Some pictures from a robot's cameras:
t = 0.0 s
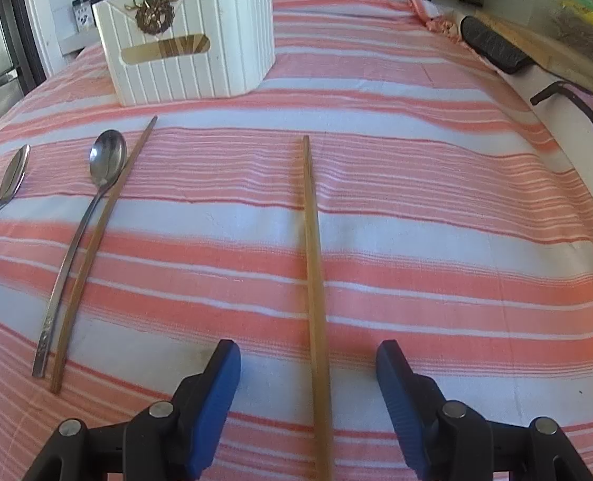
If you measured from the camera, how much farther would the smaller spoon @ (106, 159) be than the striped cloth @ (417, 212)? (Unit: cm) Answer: 3.0
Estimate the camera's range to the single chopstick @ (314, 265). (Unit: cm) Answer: 14.9
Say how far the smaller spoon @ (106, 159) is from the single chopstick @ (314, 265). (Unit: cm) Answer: 16.8
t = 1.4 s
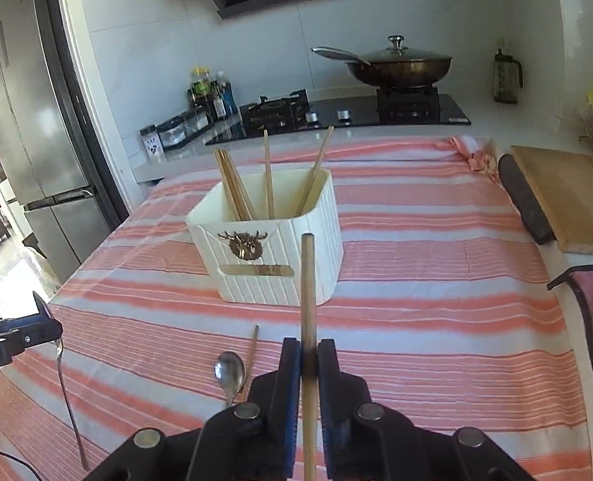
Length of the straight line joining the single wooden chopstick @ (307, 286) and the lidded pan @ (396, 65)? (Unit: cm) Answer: 79.8
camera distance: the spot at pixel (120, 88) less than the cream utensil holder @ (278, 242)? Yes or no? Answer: No
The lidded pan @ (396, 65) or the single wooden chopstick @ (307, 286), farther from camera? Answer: lidded pan
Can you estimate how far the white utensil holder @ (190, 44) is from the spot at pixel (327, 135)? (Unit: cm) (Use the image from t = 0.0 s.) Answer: 15.1
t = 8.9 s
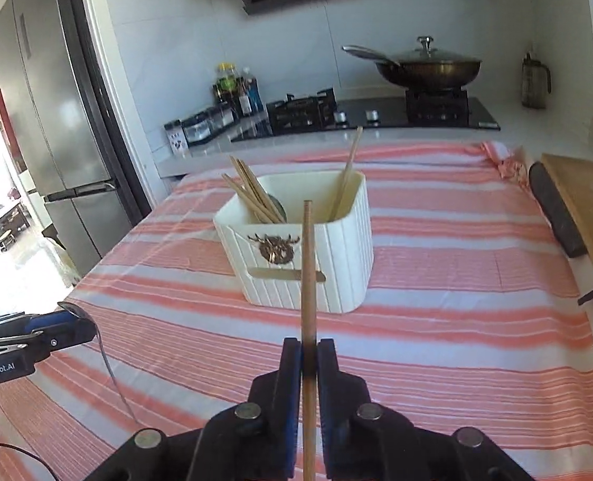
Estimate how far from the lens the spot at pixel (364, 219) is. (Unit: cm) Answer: 36.6
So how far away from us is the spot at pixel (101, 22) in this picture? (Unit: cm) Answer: 66.4
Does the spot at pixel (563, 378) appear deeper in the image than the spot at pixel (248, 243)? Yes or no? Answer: No
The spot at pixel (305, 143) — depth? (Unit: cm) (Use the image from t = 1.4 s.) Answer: 74.4
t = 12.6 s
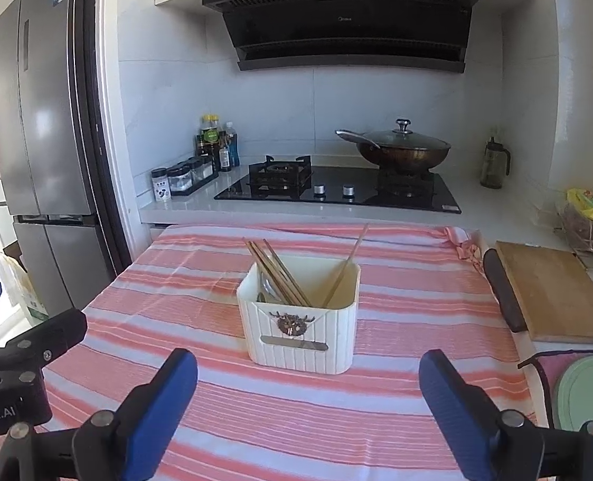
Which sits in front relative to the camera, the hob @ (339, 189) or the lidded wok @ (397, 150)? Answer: lidded wok
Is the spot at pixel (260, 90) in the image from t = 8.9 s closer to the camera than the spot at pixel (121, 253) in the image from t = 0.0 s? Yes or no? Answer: No
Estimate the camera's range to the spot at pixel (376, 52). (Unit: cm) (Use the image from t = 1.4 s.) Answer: 82.1
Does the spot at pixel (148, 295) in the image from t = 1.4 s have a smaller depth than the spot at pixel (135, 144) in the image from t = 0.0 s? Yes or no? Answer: No
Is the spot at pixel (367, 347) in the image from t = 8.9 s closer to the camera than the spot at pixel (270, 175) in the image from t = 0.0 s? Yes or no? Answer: No
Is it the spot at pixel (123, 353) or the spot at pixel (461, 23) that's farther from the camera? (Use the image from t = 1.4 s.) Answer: spot at pixel (461, 23)
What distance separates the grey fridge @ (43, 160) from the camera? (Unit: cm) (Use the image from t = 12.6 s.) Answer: 96.1
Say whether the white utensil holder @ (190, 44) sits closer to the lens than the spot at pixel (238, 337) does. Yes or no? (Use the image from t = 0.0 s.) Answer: No
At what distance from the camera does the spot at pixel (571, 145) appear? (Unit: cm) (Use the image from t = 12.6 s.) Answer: 63.2
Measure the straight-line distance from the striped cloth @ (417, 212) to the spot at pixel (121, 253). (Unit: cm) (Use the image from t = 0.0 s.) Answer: 16.3
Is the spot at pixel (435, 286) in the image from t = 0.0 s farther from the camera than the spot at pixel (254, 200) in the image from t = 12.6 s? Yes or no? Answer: No
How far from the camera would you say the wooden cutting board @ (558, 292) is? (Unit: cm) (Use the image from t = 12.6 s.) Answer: 44.2
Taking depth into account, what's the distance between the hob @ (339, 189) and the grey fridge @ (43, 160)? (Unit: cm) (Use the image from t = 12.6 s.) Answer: 114.4
